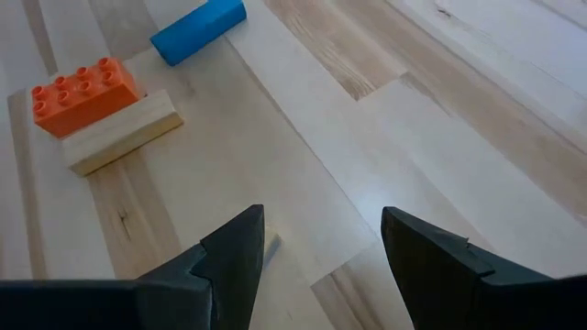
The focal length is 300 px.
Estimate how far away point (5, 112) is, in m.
0.23
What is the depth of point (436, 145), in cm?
17.5
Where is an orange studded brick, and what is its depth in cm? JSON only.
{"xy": [83, 92], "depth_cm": 20.0}
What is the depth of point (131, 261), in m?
0.17
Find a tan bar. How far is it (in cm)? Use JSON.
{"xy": [120, 133], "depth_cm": 19.0}
